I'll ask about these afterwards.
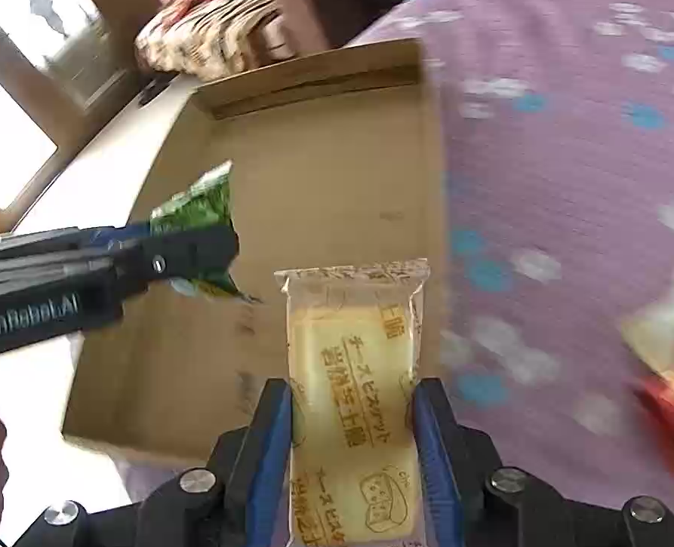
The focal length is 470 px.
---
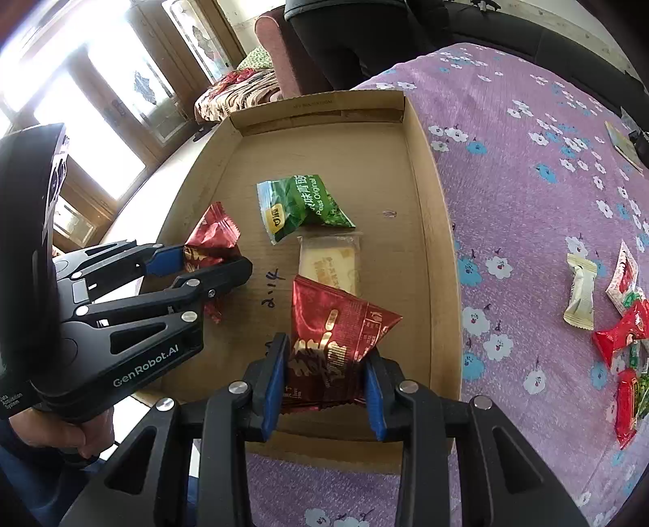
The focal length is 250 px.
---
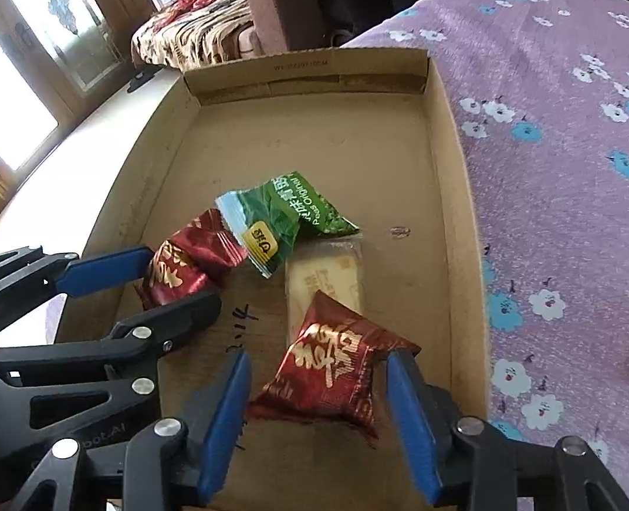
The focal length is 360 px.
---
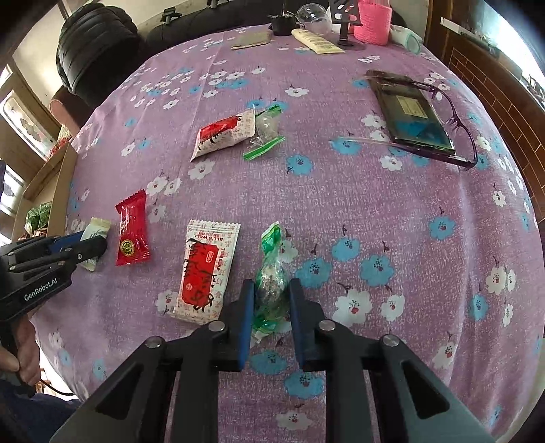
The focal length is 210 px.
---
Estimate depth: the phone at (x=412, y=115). The camera is separated from the phone at (x=412, y=115) by 159 millimeters.
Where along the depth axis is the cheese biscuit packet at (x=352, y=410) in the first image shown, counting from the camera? Along the camera's viewing axis, the cheese biscuit packet at (x=352, y=410) in the first image shown is 127 millimeters out.
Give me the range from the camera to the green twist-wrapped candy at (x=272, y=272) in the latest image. The distance between the camera and the green twist-wrapped candy at (x=272, y=272) in the latest image comes out to 114 millimeters.
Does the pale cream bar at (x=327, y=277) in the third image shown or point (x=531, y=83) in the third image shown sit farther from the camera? Of the pale cream bar at (x=327, y=277) in the third image shown and point (x=531, y=83) in the third image shown, the one sitting further away is point (x=531, y=83) in the third image shown.
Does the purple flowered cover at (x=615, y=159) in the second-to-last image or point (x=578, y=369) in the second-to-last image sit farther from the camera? Of the purple flowered cover at (x=615, y=159) in the second-to-last image and point (x=578, y=369) in the second-to-last image, the camera is farther from the purple flowered cover at (x=615, y=159) in the second-to-last image.
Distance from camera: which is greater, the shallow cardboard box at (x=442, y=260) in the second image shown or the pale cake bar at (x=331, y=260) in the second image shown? Given the shallow cardboard box at (x=442, y=260) in the second image shown and the pale cake bar at (x=331, y=260) in the second image shown, the farther one from the lens is the pale cake bar.
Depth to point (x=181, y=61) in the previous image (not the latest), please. The camera depth at point (x=181, y=61) in the previous image (not the latest) is 1779 millimeters.
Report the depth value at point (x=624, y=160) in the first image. The camera depth at point (x=624, y=160) in the first image is 236 millimeters.
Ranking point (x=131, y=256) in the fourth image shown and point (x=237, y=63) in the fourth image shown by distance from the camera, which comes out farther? Comparing how far point (x=131, y=256) in the fourth image shown and point (x=237, y=63) in the fourth image shown are from the camera, the farther is point (x=237, y=63) in the fourth image shown.
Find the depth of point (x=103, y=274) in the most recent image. The depth of point (x=103, y=274) in the most recent image is 148 millimeters.
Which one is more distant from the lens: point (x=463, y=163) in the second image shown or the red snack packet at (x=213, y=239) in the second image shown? From the camera's viewpoint, the farther of point (x=463, y=163) in the second image shown and the red snack packet at (x=213, y=239) in the second image shown is point (x=463, y=163) in the second image shown.
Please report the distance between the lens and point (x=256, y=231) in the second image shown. Relative to the camera, point (x=256, y=231) in the second image shown sits at a depth of 194 millimeters.
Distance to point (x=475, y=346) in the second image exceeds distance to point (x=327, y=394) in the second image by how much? Subtracting the depth of point (x=327, y=394) in the second image from that of point (x=475, y=346) in the second image gives 32 millimeters.
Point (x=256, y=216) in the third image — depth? The estimated depth of point (x=256, y=216) in the third image from the camera is 175 millimeters.
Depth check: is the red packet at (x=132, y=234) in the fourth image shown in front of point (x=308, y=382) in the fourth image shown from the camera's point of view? no
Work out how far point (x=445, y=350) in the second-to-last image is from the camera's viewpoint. By my estimate, point (x=445, y=350) in the second-to-last image is 159 millimeters from the camera.
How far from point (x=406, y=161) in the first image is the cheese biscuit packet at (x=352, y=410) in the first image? Straight-line distance, the cheese biscuit packet at (x=352, y=410) in the first image to point (x=406, y=161) in the first image: 206 millimeters.
